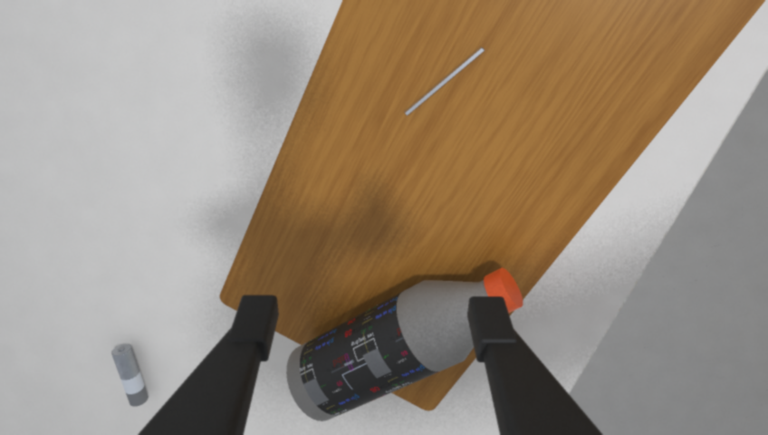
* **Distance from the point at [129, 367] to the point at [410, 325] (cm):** 31.0 centimeters
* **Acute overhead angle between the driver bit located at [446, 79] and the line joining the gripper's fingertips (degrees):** 44 deg
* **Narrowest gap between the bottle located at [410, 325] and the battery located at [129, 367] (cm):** 18.2 centimeters
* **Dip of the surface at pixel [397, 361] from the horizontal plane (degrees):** 8 deg
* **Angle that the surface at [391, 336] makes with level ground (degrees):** 39 deg
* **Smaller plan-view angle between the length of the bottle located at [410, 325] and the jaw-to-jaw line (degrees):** 39 deg
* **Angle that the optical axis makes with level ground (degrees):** 61 deg
